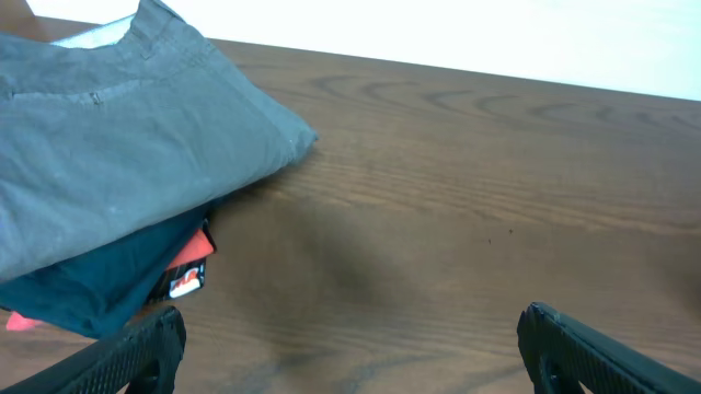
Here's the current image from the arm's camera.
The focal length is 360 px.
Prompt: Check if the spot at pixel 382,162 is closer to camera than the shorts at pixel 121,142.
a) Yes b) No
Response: b

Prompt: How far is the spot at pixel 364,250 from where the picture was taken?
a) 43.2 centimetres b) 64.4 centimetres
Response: a

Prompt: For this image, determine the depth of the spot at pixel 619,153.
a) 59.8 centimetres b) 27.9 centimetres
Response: a

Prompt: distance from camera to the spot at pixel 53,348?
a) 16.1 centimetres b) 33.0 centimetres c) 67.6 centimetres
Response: b

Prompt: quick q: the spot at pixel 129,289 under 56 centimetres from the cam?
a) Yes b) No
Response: a

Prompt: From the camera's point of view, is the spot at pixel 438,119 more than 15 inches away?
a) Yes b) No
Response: a

